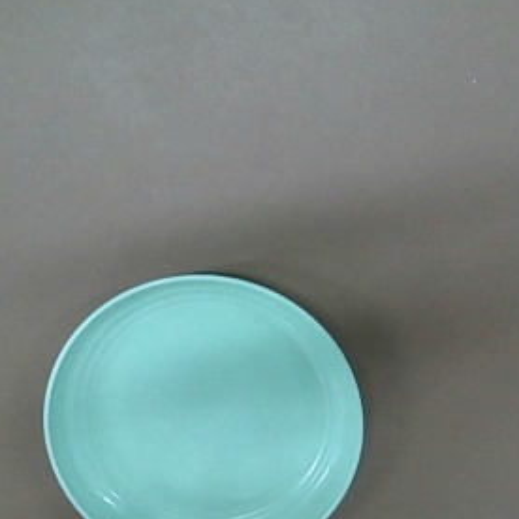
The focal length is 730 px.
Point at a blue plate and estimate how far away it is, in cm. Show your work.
Pixel: (204, 424)
Edges: (44, 422), (361, 422)
Span in pixels = 361 − 44 = 317 px
Actual span ≈ 19.7 cm
Depth = focal length × actual span ÷ span in pixels = 730 × 19.7 ÷ 317 = 45.4 cm
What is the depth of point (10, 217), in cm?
44.2
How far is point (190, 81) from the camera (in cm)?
42.5
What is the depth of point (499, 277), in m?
0.457
